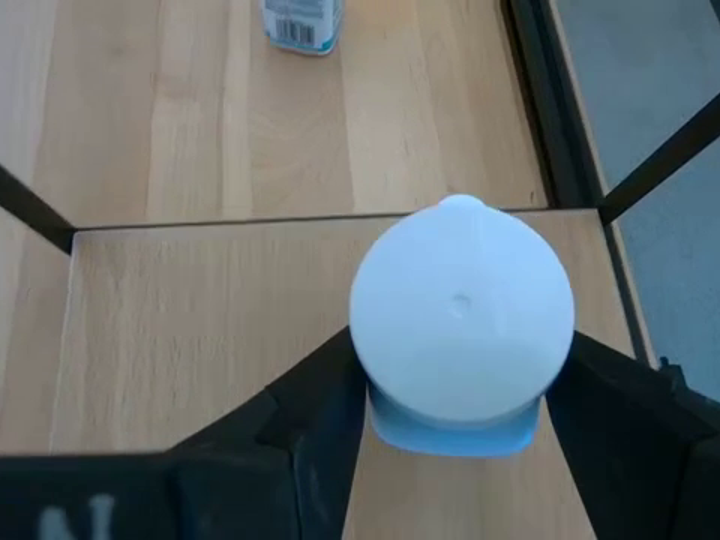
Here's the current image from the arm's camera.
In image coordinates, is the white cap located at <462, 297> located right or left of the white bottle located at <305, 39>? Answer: right
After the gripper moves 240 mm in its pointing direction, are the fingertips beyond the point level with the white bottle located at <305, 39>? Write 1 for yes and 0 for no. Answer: 1
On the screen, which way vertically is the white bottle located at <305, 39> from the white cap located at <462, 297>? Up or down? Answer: up
